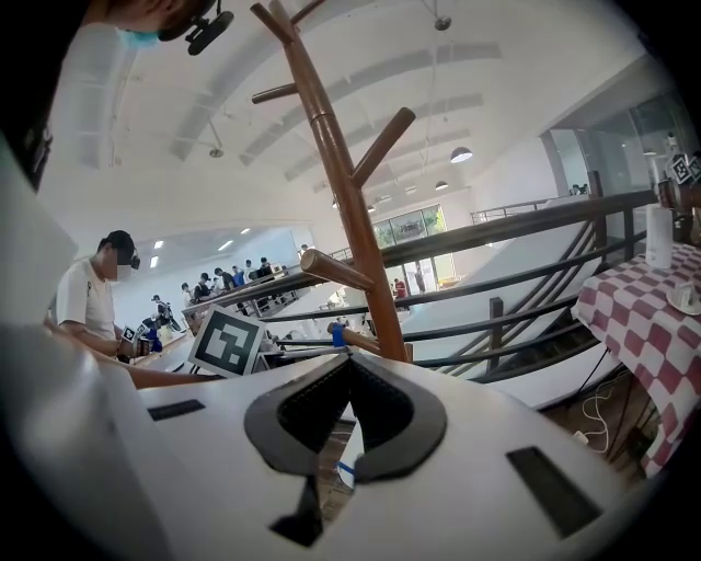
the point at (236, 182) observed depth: 291 cm
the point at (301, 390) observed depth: 6 cm
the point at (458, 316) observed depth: 199 cm
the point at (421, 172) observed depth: 494 cm
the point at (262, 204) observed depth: 357 cm
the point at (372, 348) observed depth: 22 cm
